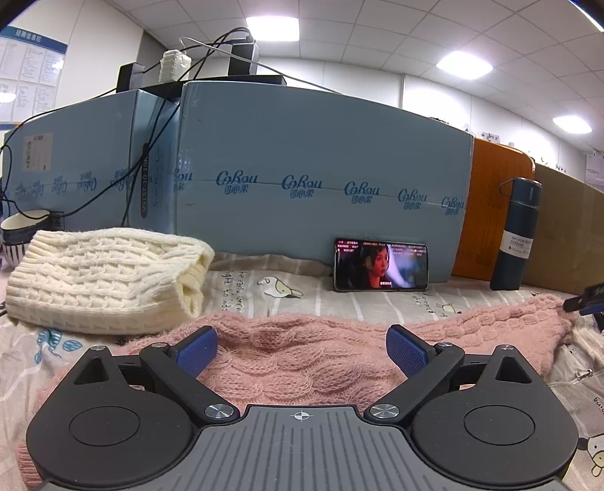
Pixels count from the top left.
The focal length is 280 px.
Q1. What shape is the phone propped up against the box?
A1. The phone is a rectangle with rounded corners.

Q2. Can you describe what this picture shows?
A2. A gripper is held over a table covered with a patterned cloth, with a pink knitted item spread out, a folded cream knit beside it, and a phone, a dark bottle and large boxes behind.

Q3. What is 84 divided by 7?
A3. It is 12

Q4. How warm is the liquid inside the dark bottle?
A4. I can't tell from the photo how warm anything inside the bottle is.

Q5. Distance of the surface at (322, 115) relative to the pink sweater near (302, 363)? Reply in plain English.
A5. Roughly 0.315 metres in a straight line.

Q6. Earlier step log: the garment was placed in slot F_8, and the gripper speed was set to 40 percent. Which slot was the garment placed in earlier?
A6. Slot F_8

